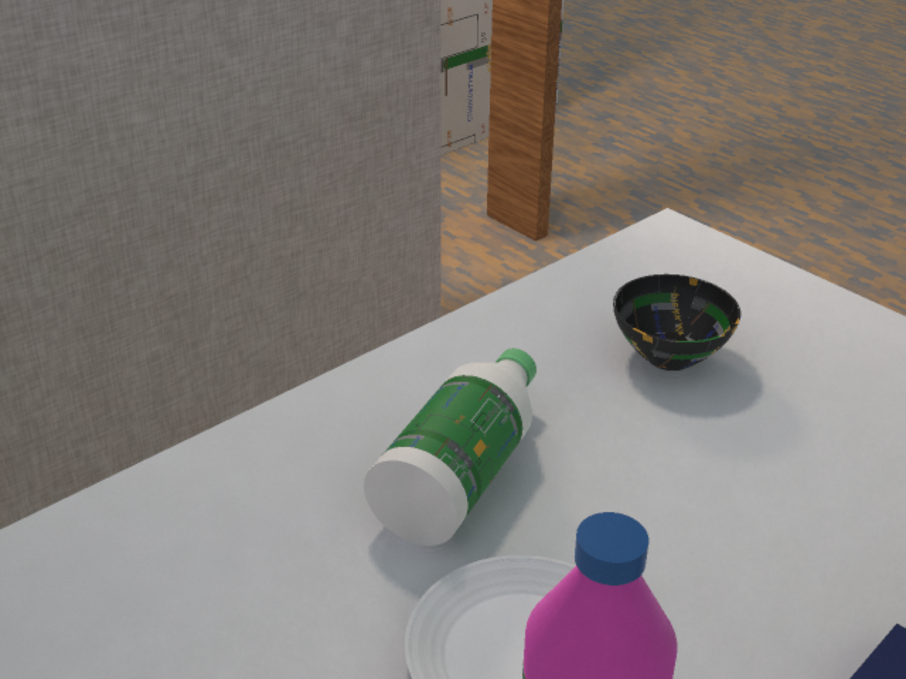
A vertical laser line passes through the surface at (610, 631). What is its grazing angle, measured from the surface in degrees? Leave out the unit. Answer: 27
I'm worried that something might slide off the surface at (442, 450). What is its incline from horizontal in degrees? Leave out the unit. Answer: 20
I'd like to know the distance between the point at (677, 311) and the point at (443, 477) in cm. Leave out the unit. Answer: 31.7
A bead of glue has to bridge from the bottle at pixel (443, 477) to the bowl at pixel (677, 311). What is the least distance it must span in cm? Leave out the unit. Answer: 8.2
